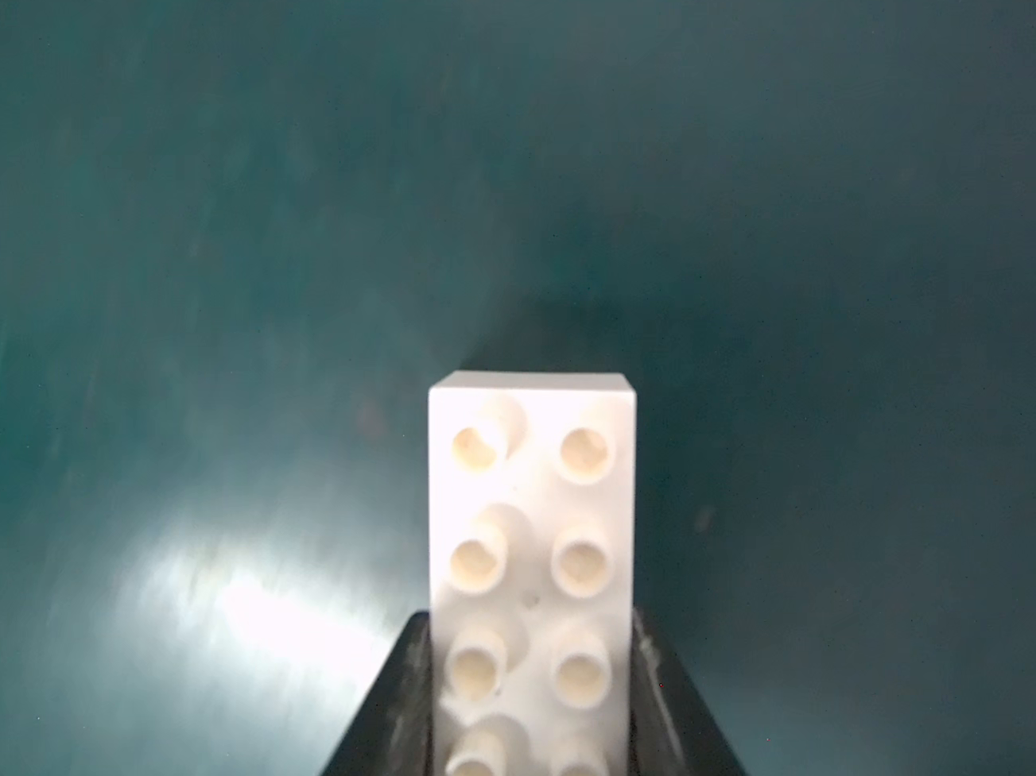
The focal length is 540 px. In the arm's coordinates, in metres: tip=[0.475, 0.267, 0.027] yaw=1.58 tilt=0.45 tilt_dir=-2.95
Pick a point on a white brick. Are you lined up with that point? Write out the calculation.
White brick: pixel (533, 502)
Spot straight below the gripper: (513, 649)
Error right in the image ≈ 0.004 m
Error up in the image ≈ 0.029 m
Image right, in the arm's axes = (cos(yaw), sin(yaw)) = (cos(1.58), sin(1.58)) = (-0.009, 1.000)
Image up, in the arm's axes = (-sin(yaw), cos(yaw)) = (-1.000, -0.009)
Move = error right × image right + error up × image up = 0.004 × (-0.009, 1.000) + 0.029 × (-1.000, -0.009) = (-0.029, 0.004) m
New position = tip + move = (0.475, 0.267) + (-0.029, 0.004) = (0.446, 0.271) m
Length of the move = √((-0.029)² + 0.004²) = 0.029 m
Lined up (within 0.02 m)? 0.029 ≥ 0.02, so no
